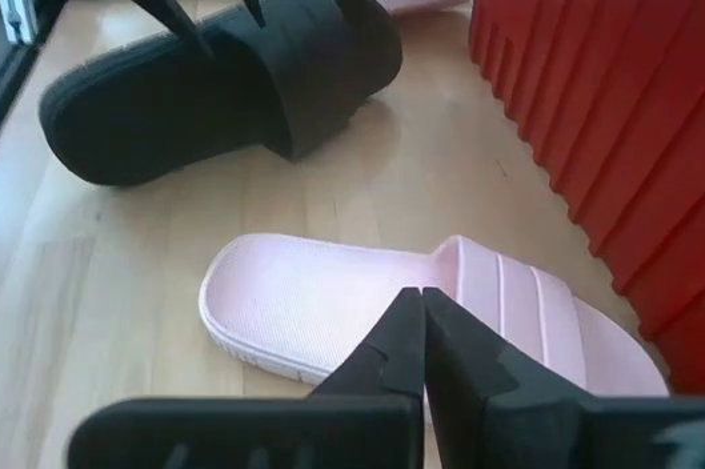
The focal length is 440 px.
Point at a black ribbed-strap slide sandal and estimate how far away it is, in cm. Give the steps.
Location: (260, 75)
Edges: (39, 108), (400, 49)
Span in pixels = √((400 - 39)² + (108 - 49)²) = 366 px
True span ≈ 26.1 cm
Depth = focal length × true span / span in pixels = 440 × 26.1 / 366 = 31.4 cm
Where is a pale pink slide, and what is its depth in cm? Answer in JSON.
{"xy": [299, 293], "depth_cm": 24.4}
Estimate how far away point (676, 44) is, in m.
0.210
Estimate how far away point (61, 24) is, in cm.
45.9
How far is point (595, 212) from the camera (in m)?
0.302
